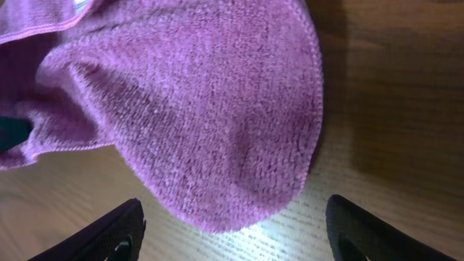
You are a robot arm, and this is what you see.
**Question:** My fingers vs the cloth near x=177, y=80: how far apart, left to right?
Options: right by 3 cm | left by 3 cm
**Answer:** left by 3 cm

**Question:** How far does the hand have to reach forward to get level with the cloth near x=177, y=80?
Options: 8 cm | 16 cm
**Answer:** 8 cm

